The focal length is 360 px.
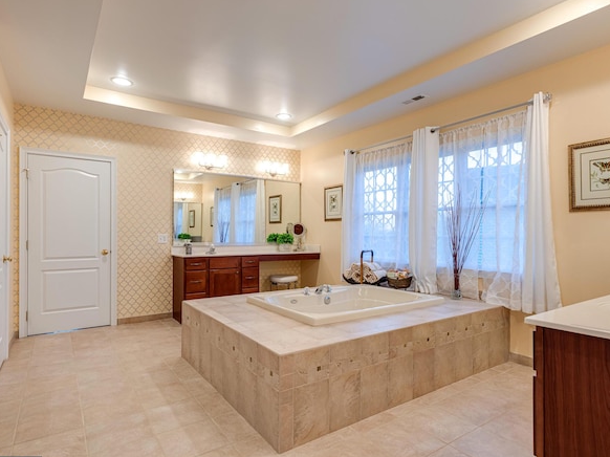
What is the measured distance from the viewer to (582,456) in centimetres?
128

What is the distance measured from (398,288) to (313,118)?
242 cm

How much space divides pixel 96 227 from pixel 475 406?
13.6ft

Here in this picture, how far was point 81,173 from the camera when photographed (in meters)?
4.04

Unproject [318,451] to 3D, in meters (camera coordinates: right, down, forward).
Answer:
(0.07, 1.15, 1.83)

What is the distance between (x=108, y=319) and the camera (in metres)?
4.20

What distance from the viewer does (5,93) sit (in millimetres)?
3071

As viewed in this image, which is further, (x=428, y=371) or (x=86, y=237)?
(x=86, y=237)

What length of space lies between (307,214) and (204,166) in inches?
69.6

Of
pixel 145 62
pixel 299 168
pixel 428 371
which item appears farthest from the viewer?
pixel 299 168

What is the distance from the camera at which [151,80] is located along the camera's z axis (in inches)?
140

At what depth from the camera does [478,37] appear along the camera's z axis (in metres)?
2.84

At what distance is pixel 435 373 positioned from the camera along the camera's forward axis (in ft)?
8.50

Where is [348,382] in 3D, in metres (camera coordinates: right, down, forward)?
(0.25, 0.91, 2.10)

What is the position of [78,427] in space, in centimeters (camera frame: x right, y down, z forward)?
(-132, 115, 202)

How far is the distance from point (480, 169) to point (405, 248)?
1.20m

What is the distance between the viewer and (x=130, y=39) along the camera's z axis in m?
2.81

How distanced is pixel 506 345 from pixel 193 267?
11.0 feet

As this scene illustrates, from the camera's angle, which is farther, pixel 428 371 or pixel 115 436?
pixel 428 371

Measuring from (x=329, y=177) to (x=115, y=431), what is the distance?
407cm

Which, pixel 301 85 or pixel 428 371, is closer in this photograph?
pixel 428 371

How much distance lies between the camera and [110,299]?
4.20 m

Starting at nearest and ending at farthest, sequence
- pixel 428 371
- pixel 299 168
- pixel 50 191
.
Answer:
pixel 428 371
pixel 50 191
pixel 299 168
